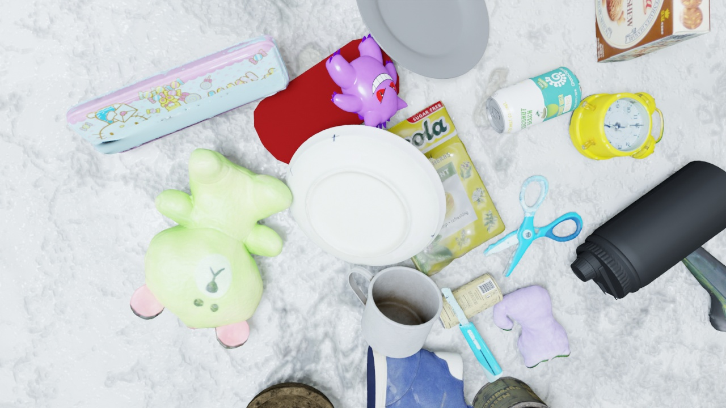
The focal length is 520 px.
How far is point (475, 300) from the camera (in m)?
0.62
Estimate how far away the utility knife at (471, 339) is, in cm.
62.5
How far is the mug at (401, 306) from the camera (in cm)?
60.0
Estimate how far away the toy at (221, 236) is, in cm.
57.5
